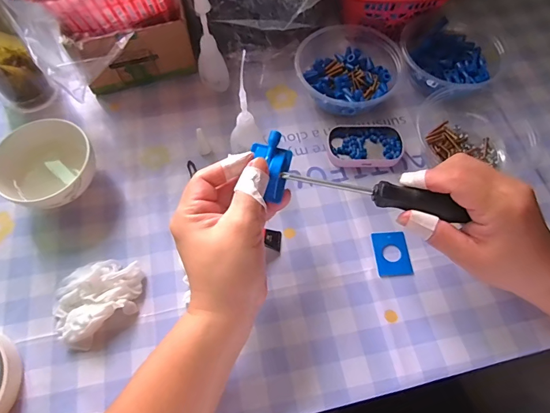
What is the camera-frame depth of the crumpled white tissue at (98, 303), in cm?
31.8
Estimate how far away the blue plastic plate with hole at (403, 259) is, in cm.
34.5
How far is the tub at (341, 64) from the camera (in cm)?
41.6
